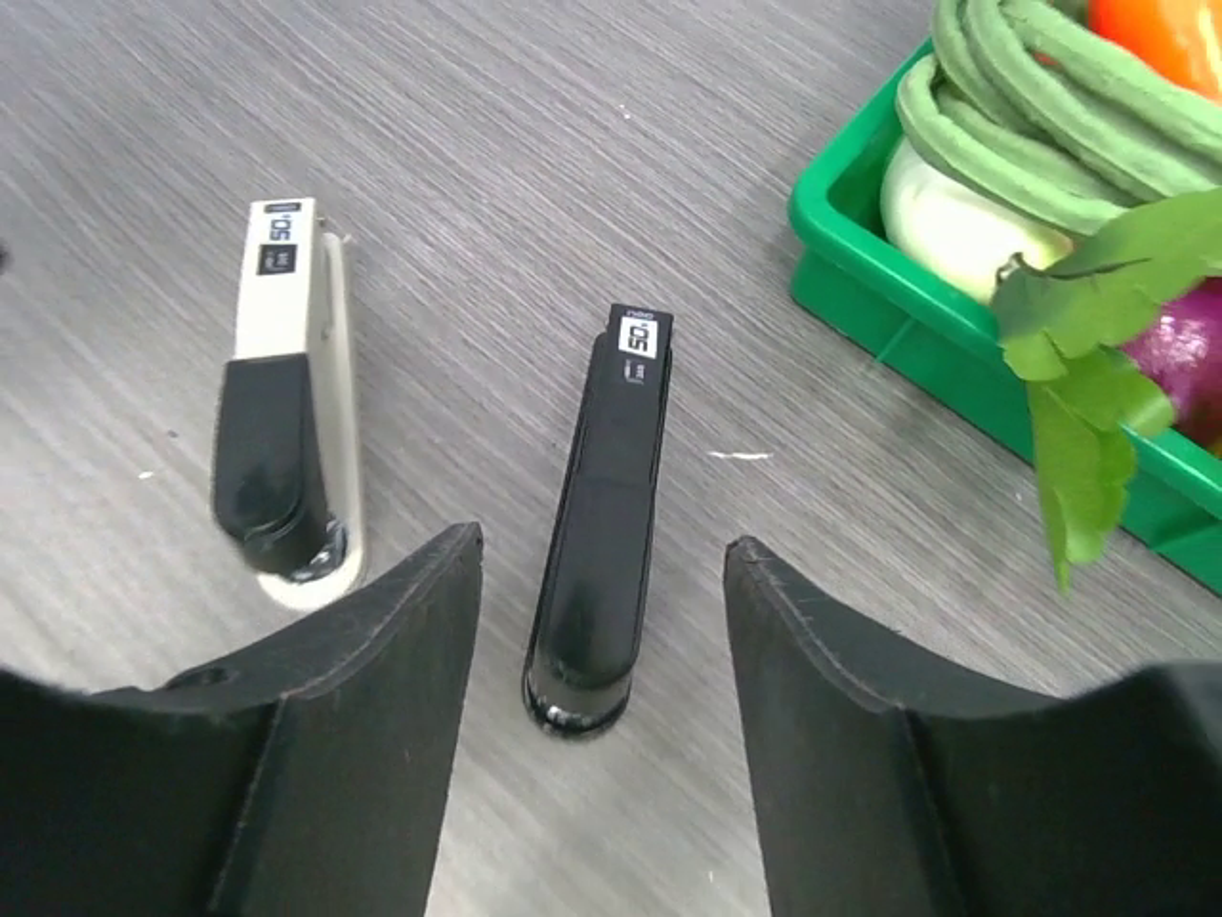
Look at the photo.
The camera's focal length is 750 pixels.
Q1. camera to the beige stapler at (x=283, y=394) distance pls
Measure in inches. No need to be exact.
A1. 9 inches.

Q2. Width of the black stapler at (x=602, y=516) greater than 0.4 inches? Write 1 for yes and 0 for no.
A2. 1

Q3. Compute the real length of the black stapler at (x=602, y=516). Measure in inches. No need to be exact.
A3. 6 inches.

Q4. How far off is the black stapler at (x=602, y=516) from whoever took this picture? Measure in inches. No need to be exact.
A4. 8 inches.

